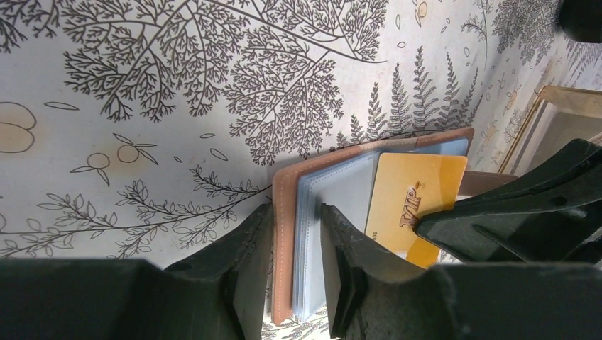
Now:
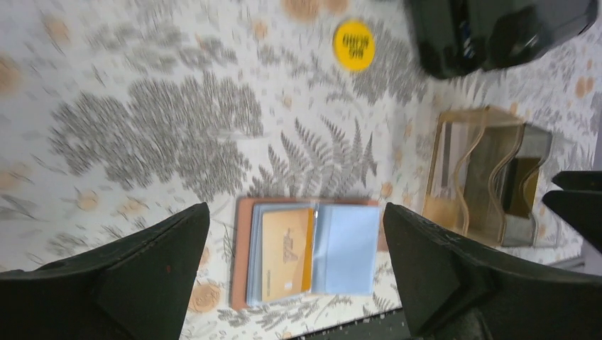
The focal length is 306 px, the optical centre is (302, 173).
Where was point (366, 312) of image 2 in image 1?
hidden
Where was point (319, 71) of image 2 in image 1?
out of view
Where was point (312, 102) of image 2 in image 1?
[448, 23]
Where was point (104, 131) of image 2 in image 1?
out of view
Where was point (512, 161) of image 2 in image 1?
hidden
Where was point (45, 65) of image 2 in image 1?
out of view
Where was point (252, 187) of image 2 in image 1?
[334, 148]
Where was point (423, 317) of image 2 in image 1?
on the gripper
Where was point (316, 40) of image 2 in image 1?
out of view
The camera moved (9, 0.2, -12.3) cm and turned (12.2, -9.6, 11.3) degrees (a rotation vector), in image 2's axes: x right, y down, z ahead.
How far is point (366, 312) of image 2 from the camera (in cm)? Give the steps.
Same point in image 1: hidden, so can't triangulate
Depth by eye ≈ 36.7 cm
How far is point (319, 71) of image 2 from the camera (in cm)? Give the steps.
Same point in image 1: out of view, so can't triangulate
Depth by eye ≈ 30.0 cm
